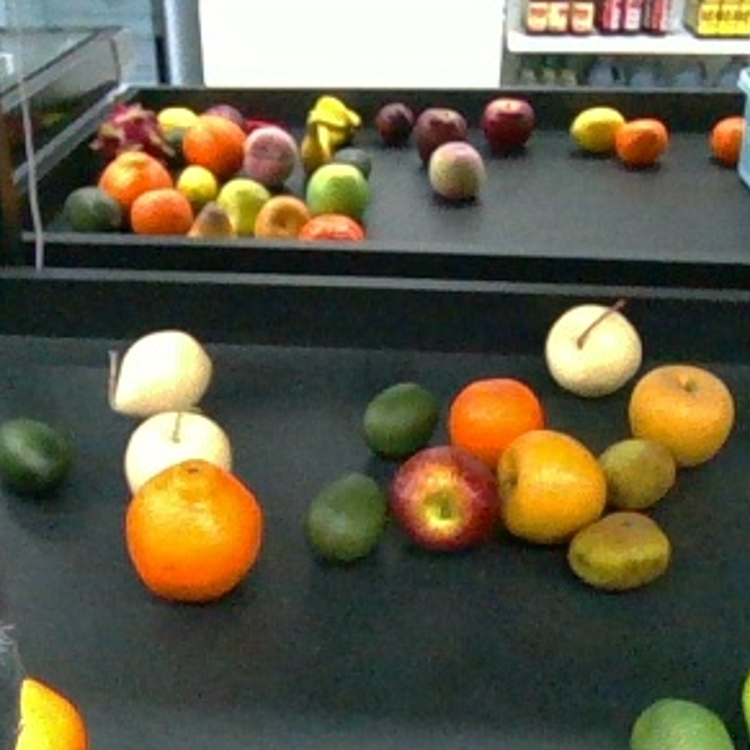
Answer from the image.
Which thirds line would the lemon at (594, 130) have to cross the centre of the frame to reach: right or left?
left
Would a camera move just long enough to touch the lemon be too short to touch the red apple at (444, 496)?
no
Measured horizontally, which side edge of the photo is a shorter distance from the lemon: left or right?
right
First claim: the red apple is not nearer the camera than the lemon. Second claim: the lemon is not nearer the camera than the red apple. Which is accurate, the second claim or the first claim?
the second claim
